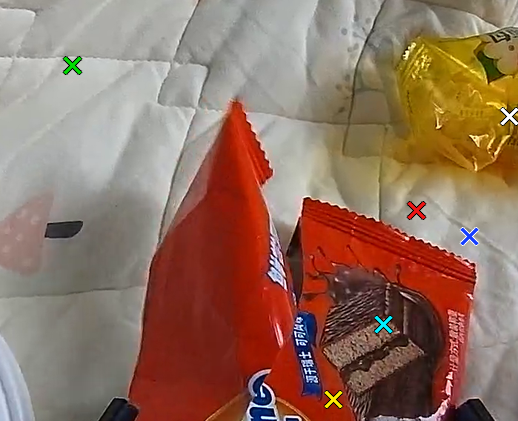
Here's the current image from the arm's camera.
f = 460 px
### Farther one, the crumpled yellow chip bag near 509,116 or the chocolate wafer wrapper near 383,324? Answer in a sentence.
The crumpled yellow chip bag, it's more distant.

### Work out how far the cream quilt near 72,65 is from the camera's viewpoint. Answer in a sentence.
I'd say 143 mm.

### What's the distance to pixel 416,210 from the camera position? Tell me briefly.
Maybe 155 mm.

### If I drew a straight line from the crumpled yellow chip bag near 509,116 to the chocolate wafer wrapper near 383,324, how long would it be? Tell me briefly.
~102 mm

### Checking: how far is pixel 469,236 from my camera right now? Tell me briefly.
Maybe 148 mm.

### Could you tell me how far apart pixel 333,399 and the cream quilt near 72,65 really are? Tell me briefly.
Close to 132 mm.

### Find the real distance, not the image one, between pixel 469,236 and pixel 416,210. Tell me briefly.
21 mm or so.

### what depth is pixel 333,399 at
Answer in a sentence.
It's 90 mm away.

